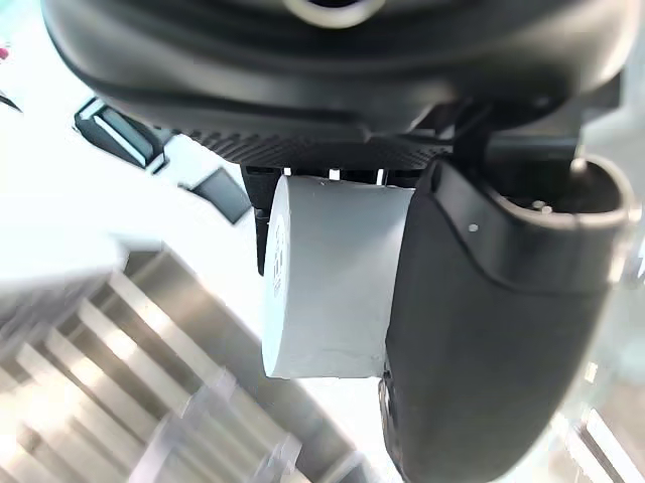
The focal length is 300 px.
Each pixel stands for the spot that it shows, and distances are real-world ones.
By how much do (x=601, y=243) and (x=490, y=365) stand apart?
23 millimetres

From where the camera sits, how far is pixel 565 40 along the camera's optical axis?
36 millimetres

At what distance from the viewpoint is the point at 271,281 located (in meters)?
0.100

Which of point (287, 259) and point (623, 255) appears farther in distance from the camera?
point (287, 259)

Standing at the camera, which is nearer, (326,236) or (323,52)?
(323,52)

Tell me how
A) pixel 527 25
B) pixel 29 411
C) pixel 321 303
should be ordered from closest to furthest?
pixel 527 25 < pixel 321 303 < pixel 29 411

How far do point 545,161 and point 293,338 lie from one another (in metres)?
0.063

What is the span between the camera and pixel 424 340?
0.054 metres

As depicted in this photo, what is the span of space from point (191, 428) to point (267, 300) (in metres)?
0.213

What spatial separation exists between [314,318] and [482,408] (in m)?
0.039

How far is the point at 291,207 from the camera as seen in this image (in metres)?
0.082

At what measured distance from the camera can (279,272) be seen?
0.284 ft

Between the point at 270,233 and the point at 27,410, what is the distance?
0.839 feet

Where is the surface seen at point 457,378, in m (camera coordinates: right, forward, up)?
(0.021, 0.052, -0.021)

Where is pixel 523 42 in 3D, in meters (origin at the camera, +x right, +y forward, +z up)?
(0.023, 0.037, 0.026)

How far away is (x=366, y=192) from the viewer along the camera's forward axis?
0.089m

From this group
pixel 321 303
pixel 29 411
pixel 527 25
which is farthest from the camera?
pixel 29 411

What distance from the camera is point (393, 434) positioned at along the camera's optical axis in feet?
0.223

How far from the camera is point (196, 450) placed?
9.65 inches

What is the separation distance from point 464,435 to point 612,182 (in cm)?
4.9

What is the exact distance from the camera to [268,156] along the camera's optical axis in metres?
0.079

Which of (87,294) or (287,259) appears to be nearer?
(287,259)

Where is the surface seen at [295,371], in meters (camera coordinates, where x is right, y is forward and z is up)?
(-0.011, 0.081, -0.031)
